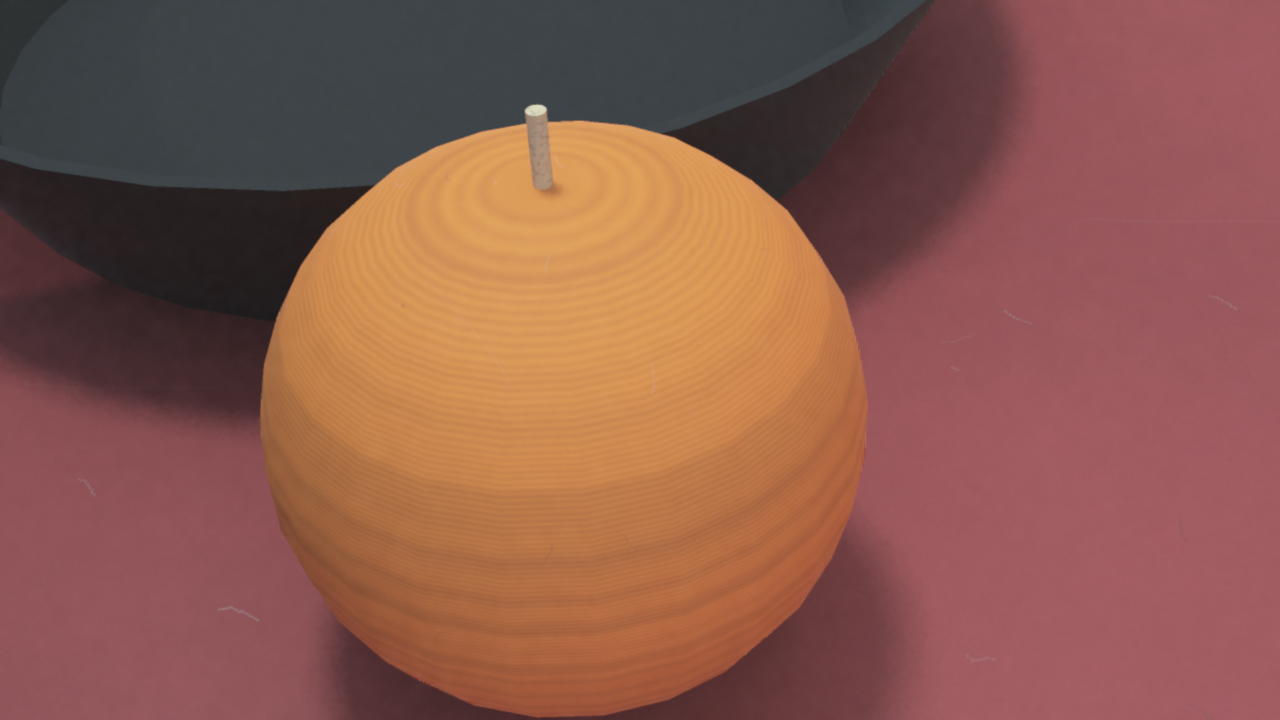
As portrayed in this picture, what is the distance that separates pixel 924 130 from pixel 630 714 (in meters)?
0.159

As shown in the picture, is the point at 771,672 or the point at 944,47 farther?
the point at 944,47

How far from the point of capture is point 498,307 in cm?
18.9

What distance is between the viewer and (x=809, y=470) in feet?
0.652

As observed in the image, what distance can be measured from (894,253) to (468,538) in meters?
0.145

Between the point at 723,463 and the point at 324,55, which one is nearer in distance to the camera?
the point at 723,463

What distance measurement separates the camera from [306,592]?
0.825 feet

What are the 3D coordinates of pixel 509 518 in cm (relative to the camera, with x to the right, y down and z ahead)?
(-1.4, 1.8, 18.6)

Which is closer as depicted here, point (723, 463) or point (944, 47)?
point (723, 463)

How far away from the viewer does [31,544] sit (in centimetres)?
26.2

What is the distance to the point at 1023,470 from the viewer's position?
26.5cm

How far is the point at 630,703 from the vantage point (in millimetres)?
211

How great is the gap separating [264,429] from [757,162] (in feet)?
0.375

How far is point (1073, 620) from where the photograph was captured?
240 mm

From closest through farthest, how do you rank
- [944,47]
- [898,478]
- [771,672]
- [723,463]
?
[723,463] → [771,672] → [898,478] → [944,47]

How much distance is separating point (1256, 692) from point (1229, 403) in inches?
2.39

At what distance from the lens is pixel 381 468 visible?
0.190 meters

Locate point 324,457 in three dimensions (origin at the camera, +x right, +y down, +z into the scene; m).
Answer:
(-0.037, 0.011, 0.196)

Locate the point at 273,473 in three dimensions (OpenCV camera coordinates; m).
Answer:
(-0.045, 0.014, 0.208)

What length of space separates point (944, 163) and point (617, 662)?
0.167 metres

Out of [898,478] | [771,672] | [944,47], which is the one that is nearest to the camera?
[771,672]

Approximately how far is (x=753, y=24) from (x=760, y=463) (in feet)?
0.654

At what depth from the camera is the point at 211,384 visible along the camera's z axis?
290 millimetres
